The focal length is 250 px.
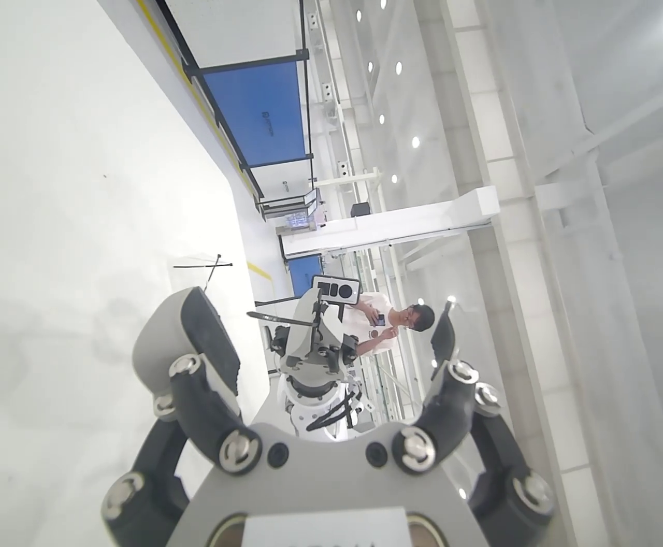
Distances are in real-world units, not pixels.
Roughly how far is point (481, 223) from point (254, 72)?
328.3cm

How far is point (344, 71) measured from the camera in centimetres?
498.4

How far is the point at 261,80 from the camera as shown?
180.1cm

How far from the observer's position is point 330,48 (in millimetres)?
4894

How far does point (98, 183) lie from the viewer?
213 millimetres

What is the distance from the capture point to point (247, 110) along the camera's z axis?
201.6 centimetres

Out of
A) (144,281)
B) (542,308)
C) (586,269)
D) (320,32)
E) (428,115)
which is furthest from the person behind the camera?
(320,32)

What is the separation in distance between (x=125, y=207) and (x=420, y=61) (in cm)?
513.3

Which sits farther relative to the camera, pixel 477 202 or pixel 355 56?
pixel 355 56

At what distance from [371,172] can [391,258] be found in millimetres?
1887

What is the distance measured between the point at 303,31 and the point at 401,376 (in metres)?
5.69

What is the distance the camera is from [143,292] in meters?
0.25

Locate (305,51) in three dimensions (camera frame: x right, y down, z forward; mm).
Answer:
(-142, -1711, 1670)

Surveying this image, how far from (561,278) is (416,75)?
3719mm

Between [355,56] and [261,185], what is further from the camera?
[355,56]

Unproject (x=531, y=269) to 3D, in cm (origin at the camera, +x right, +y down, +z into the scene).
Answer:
(254.7, -22.8, 286.3)

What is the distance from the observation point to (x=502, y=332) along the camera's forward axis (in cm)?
337.8

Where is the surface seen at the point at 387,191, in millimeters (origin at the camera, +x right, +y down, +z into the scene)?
(1338, -2055, 5061)

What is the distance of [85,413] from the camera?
0.17m

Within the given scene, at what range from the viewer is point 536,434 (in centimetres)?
313.7

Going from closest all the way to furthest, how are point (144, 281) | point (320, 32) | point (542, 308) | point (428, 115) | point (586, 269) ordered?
point (144, 281), point (586, 269), point (542, 308), point (428, 115), point (320, 32)

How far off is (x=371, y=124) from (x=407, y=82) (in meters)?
1.25

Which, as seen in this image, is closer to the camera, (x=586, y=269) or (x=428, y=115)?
(x=586, y=269)
